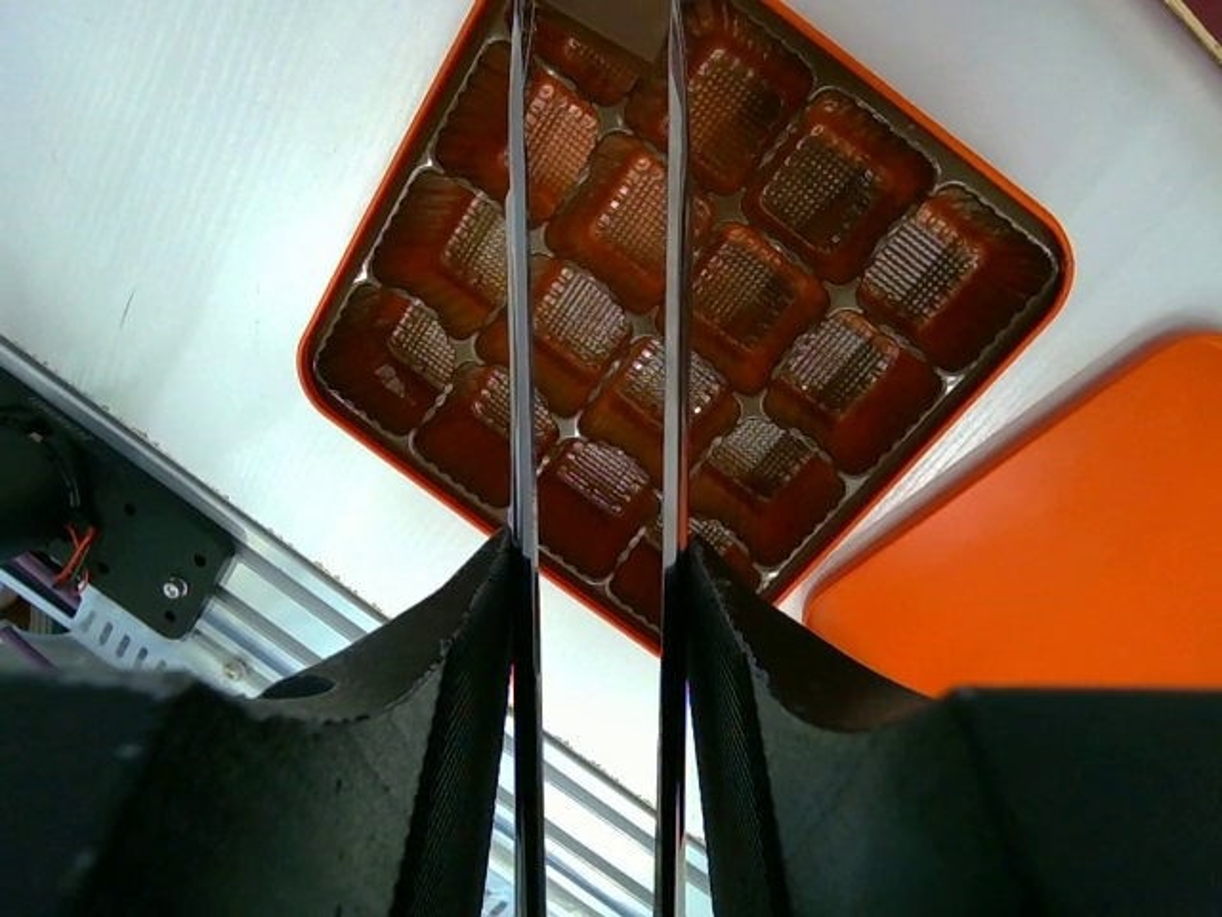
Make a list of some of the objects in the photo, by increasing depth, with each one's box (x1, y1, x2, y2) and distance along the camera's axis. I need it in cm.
brown chocolate tray: [302, 0, 1071, 642]; 24.0 cm
orange plastic lid: [806, 336, 1222, 693]; 27.7 cm

